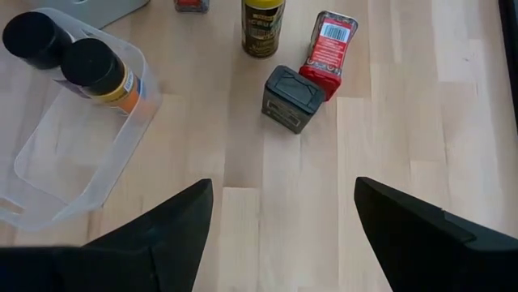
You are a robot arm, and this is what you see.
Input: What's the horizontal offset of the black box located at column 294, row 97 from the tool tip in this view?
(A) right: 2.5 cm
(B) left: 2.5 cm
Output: A
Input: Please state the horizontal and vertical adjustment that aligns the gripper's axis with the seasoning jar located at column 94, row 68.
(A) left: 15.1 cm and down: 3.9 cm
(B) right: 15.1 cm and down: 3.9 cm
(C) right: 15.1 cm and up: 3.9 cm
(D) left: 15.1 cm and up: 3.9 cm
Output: D
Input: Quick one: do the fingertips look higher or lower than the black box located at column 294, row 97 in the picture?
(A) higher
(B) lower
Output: B
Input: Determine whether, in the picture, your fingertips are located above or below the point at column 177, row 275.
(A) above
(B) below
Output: A
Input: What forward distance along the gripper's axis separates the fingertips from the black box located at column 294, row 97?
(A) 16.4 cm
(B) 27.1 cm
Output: A
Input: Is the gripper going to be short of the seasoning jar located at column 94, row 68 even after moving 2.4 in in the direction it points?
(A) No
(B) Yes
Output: B
